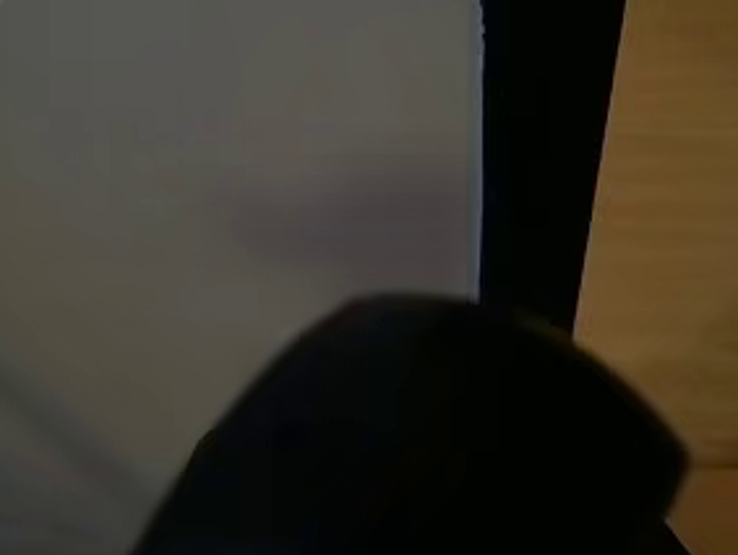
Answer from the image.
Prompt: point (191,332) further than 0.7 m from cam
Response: no

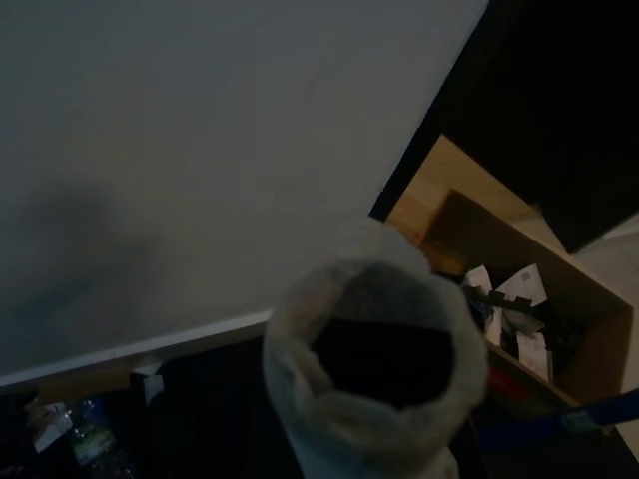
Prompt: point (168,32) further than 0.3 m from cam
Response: no

